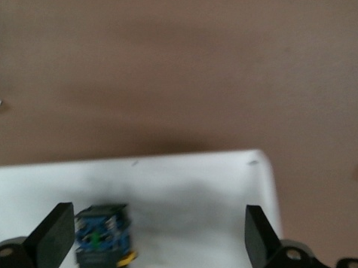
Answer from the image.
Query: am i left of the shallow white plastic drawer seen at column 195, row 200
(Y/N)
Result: Y
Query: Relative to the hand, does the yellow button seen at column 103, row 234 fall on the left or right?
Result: left
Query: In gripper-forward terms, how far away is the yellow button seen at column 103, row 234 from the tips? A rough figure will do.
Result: 2 inches
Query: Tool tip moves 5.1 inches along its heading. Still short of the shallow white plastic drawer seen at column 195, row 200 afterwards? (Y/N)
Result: N
